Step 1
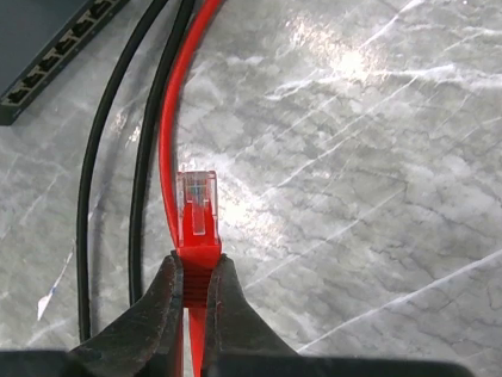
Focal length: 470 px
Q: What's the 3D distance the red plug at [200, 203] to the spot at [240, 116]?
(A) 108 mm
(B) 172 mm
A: A
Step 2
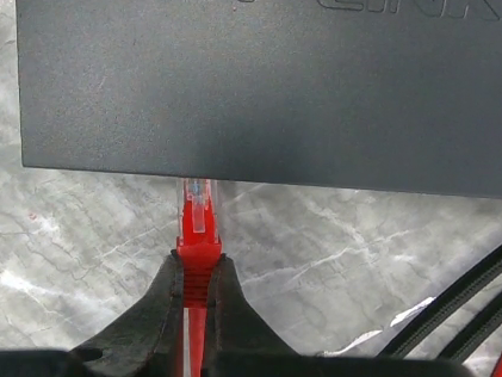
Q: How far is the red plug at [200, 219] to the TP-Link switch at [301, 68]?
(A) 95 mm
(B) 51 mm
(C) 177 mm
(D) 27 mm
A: B
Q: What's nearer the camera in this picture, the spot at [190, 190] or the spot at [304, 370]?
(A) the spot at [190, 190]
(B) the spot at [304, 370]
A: B
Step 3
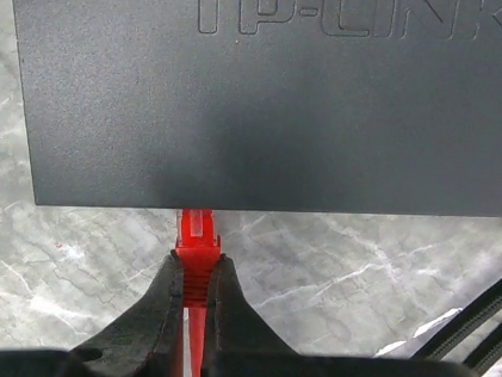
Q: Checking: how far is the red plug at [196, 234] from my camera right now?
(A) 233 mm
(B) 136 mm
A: B
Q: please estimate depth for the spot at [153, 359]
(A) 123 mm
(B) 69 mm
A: B
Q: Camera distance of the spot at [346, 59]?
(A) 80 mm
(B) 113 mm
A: B
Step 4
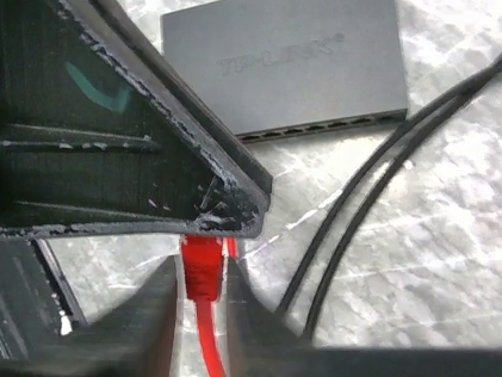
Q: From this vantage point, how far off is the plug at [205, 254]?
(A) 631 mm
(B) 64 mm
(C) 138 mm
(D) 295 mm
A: C
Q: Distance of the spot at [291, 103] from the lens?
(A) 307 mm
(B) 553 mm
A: A
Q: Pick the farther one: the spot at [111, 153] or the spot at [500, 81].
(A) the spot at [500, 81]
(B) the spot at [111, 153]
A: A
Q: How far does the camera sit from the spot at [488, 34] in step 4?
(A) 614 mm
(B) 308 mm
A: B
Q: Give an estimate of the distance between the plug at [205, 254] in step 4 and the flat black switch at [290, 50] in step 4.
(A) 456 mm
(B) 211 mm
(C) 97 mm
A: B
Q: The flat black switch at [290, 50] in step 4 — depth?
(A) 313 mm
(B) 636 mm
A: A
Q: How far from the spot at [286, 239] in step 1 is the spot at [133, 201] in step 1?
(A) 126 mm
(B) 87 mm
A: B
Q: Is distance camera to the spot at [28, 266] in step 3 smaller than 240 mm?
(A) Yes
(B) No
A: A
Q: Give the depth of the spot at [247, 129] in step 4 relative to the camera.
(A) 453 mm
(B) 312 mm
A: B
